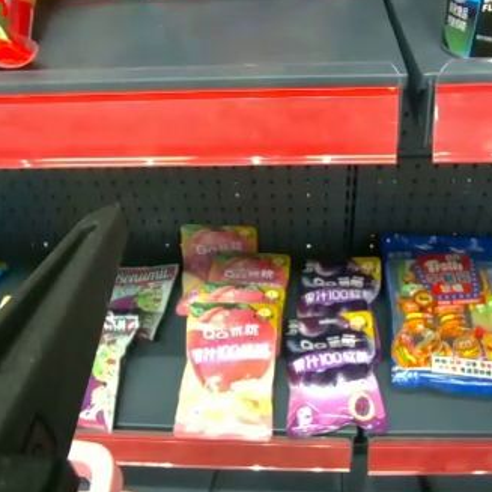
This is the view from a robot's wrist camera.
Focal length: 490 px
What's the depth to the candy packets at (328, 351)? Depth: 596mm.
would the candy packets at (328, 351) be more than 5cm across yes
